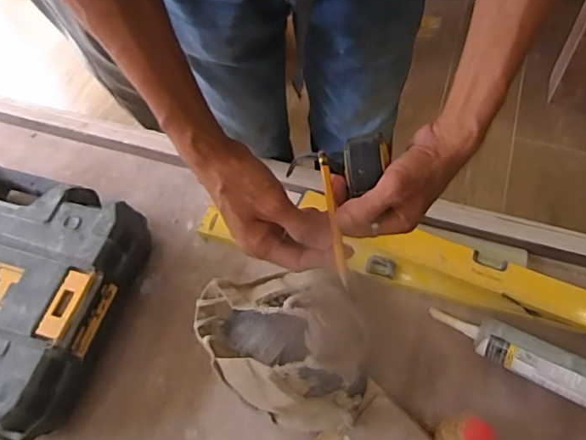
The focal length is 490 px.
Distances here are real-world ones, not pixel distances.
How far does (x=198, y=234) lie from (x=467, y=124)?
1.789 ft

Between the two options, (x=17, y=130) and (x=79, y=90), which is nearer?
(x=17, y=130)

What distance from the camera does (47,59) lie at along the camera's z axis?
5.989ft

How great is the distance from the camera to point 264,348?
692 mm

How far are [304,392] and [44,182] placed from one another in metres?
0.54

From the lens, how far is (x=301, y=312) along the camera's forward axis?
0.57m

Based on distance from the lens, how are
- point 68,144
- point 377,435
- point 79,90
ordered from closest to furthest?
point 377,435, point 68,144, point 79,90

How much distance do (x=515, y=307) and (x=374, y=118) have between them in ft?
1.10

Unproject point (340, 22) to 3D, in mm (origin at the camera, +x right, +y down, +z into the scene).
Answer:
(52, -213, 503)

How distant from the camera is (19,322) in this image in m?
0.68

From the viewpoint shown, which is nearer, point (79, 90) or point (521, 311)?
point (521, 311)

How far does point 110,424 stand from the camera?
72.6 centimetres

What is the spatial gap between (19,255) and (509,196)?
40.28 inches

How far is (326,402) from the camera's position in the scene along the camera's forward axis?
2.151ft

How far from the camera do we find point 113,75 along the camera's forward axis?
1.02 metres

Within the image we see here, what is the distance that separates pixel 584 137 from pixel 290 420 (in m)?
1.04

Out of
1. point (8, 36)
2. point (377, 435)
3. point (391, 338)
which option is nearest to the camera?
point (377, 435)

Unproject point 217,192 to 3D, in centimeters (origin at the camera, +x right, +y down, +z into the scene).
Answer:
(-5.7, -2.3, 39.3)

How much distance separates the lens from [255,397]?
61.8 cm

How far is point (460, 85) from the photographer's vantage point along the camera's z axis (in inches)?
15.02

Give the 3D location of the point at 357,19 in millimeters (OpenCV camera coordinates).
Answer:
(69, -213, 494)

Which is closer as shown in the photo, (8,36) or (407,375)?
(407,375)

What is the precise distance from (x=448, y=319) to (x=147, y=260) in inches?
18.72
